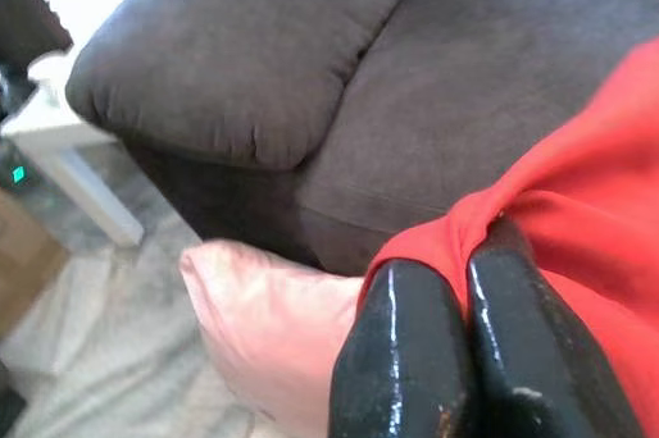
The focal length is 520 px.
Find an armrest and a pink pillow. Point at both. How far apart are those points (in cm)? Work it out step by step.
Armrest: pixel (225, 63), depth ≈ 46.8 cm
Pink pillow: pixel (276, 316), depth ≈ 56.2 cm
Offset across the image ≈ 24.1 cm
Depth offset = 56.2 - 46.8 = 9.4 cm
Straight-line distance = √(offset across the image² + depth offset²) = √(24.1² + 9.4²) = 25.9 cm
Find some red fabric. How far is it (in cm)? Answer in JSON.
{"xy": [614, 204], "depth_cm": 11.5}
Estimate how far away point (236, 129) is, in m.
0.468
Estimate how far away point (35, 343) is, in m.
0.979
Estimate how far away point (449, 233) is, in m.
0.081
